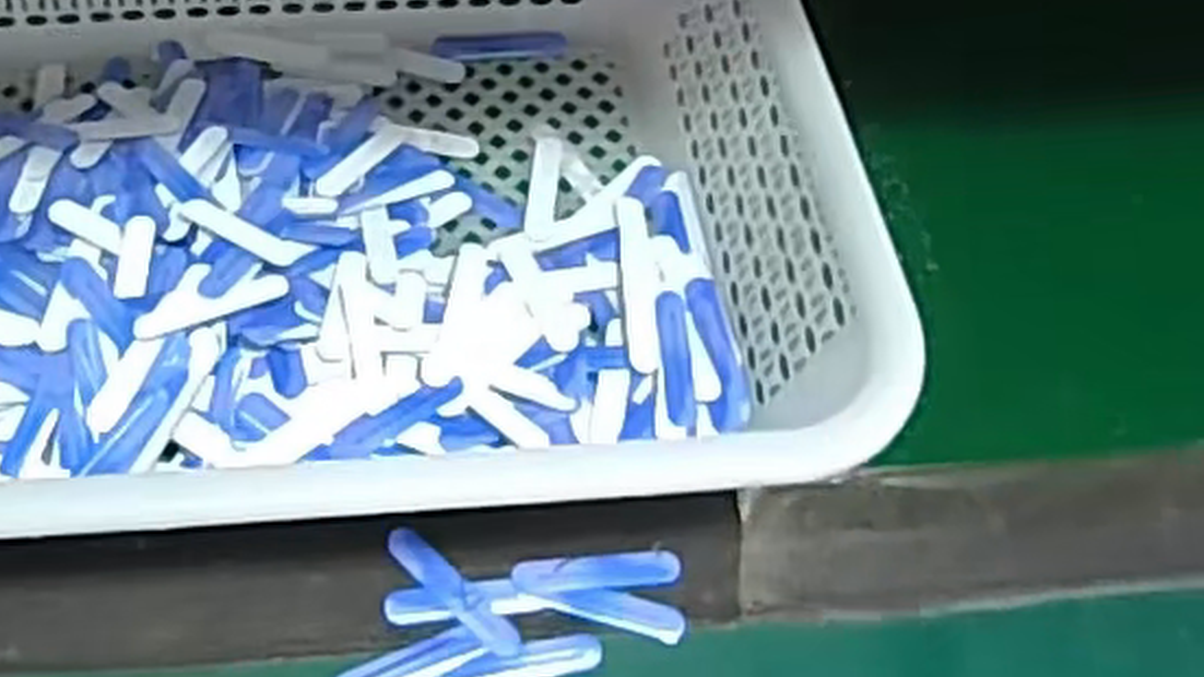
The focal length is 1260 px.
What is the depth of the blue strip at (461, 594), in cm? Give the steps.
Opposite edges: (388, 535), (515, 653)
Physical size: about 5.2 cm
Size in the image = sqrt((515 - 388)^2 + (653 - 535)^2) = 173 px
Depth = focal length * physical size / size in the image = 1260 * 5.2 / 173 = 37.9 cm
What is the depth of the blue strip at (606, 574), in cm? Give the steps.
Opposite edges: (511, 581), (681, 567)
Physical size: about 5.2 cm
Size in the image = sqrt((681 - 511)^2 + (581 - 567)^2) = 171 px
Depth = focal length * physical size / size in the image = 1260 * 5.2 / 171 = 38.3 cm
